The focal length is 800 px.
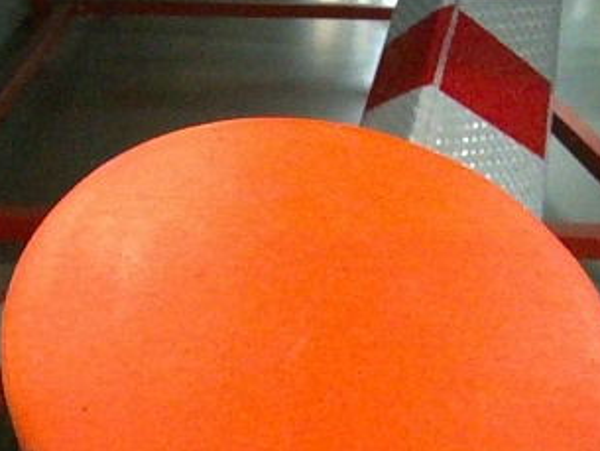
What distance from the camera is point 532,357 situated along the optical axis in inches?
2.56

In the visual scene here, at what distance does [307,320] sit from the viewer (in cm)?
6.2

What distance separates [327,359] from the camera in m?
0.061

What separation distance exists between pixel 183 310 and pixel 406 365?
0.018m

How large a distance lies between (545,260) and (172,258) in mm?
31

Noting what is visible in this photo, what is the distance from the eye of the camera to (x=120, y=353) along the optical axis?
0.194 feet

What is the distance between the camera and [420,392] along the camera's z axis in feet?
0.201

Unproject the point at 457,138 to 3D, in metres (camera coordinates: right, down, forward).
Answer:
(0.133, -0.073, 0.720)

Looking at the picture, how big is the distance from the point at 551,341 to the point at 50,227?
4.2 centimetres

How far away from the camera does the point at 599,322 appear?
0.226ft

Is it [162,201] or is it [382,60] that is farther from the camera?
[382,60]

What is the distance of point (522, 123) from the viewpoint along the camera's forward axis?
0.734 metres

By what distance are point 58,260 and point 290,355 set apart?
2.0 centimetres

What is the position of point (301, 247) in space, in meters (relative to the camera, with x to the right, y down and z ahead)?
(0.000, 0.002, 0.065)

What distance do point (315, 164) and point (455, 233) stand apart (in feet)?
0.043

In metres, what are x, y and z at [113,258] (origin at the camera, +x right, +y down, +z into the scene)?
(-0.015, 0.003, 0.063)

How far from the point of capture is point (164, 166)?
6.9 cm

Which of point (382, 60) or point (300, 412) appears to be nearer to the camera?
point (300, 412)

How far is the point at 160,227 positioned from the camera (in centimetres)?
6.5
